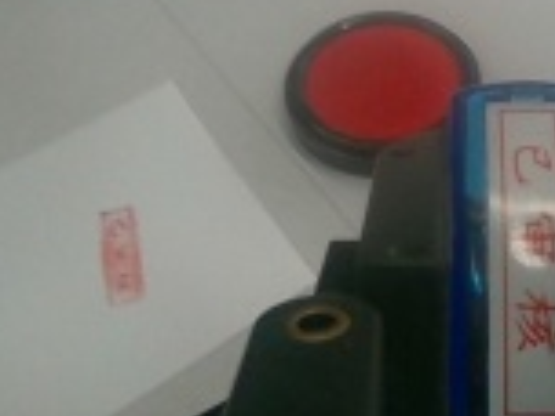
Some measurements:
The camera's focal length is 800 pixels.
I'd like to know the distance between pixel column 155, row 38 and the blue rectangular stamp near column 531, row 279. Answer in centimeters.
26.5cm
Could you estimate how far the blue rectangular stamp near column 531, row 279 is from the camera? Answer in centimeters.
8.2cm
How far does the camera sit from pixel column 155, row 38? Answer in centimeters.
32.6cm
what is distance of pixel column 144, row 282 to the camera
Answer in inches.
10.4in
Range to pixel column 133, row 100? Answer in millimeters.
309mm
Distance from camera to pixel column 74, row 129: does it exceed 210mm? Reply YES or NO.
YES
